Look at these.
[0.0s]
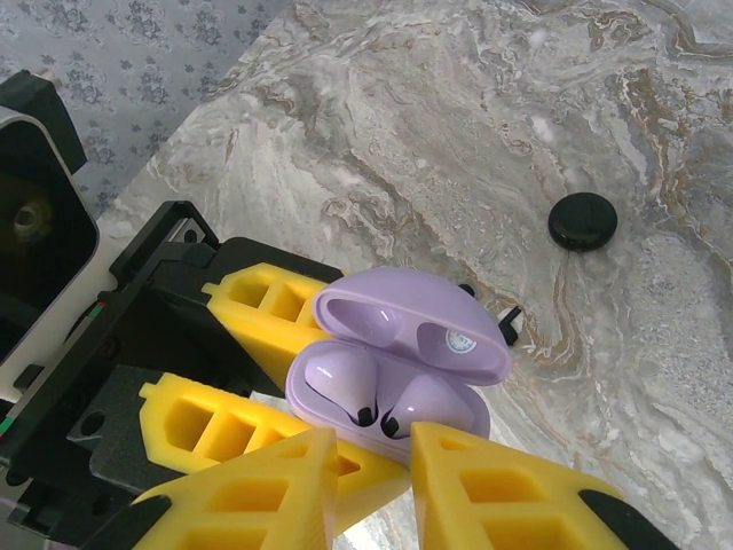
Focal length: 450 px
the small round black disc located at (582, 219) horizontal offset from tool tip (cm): right: 16
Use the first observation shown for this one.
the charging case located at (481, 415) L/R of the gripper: right
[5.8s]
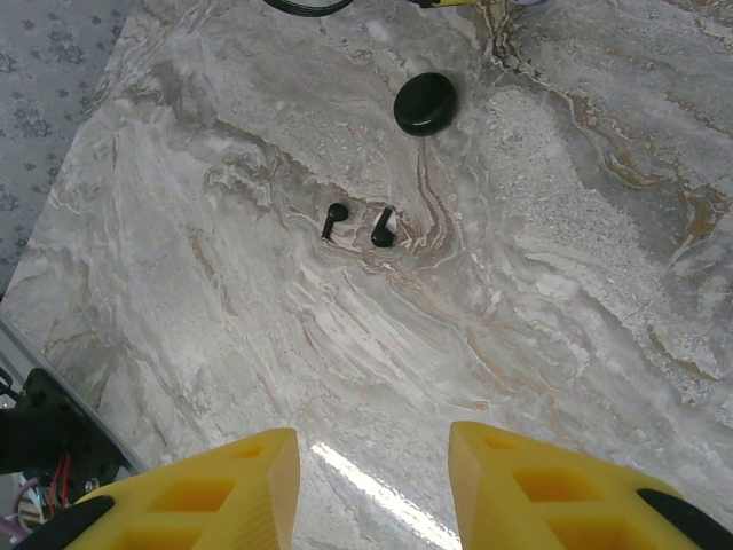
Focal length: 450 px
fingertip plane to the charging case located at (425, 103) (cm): 28
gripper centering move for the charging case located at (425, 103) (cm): right: 4 / up: 5
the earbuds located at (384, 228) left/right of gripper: right
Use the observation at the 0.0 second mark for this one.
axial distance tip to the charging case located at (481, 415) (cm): 1
